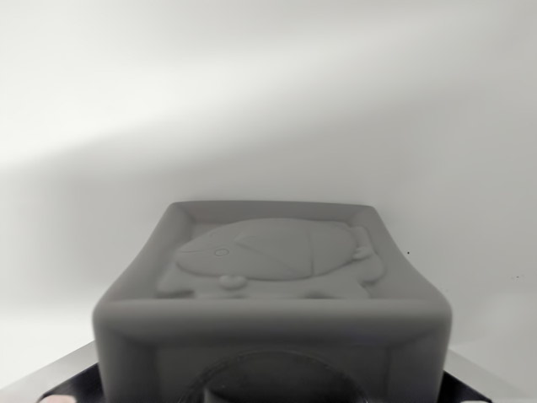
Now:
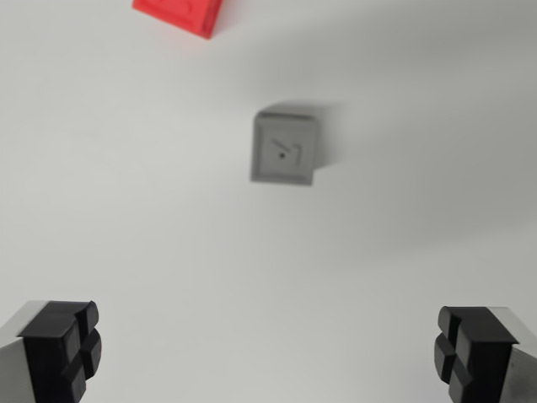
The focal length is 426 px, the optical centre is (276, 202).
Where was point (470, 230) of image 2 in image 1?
out of view
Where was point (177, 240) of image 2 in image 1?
out of view
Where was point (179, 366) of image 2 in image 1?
out of view
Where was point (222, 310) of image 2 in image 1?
out of view
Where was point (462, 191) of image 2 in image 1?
out of view
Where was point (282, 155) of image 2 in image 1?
out of view
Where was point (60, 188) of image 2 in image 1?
out of view
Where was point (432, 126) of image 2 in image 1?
out of view
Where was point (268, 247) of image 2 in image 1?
out of view
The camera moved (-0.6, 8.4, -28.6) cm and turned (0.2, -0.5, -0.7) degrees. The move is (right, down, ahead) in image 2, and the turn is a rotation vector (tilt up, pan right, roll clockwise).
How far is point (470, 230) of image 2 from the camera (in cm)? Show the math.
In image 1: out of view, so can't triangulate
Depth ≈ 43.1 cm
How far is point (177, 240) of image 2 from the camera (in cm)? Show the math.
In image 1: out of view, so can't triangulate
Depth ≈ 43.9 cm
